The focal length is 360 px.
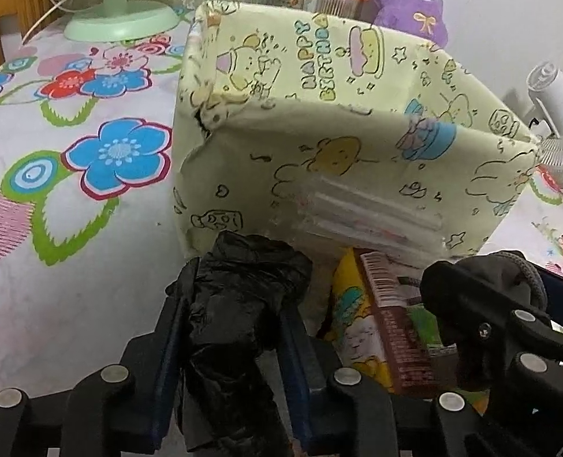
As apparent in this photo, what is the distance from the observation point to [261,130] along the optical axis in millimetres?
122

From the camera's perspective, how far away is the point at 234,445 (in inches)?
3.33

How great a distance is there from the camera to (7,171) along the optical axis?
204 mm

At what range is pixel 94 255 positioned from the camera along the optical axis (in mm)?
179

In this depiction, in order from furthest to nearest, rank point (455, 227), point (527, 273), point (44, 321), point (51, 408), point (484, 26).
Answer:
point (484, 26) → point (455, 227) → point (44, 321) → point (527, 273) → point (51, 408)

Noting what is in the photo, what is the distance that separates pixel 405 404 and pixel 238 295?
0.065m

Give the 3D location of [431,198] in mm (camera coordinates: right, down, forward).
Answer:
(78, -15, 172)

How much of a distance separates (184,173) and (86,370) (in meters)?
0.102

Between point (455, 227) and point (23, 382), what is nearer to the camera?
point (23, 382)

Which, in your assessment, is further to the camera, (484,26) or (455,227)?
(484,26)

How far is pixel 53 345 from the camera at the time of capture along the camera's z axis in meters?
0.140

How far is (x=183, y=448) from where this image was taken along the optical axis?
12.6 cm

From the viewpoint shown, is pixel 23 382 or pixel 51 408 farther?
pixel 23 382

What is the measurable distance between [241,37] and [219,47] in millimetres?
17

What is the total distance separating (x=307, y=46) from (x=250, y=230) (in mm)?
162

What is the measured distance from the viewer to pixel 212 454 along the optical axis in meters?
0.084

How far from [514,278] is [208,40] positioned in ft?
0.723

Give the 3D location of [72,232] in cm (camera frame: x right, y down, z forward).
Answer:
(-12.3, 0.3, 18.5)

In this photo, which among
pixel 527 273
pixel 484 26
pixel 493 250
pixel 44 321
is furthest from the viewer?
pixel 484 26

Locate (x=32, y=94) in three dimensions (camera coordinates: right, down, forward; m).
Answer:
(-0.248, -0.137, 0.276)

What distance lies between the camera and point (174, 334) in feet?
0.307

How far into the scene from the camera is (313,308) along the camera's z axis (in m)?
0.159

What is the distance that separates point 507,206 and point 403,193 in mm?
88
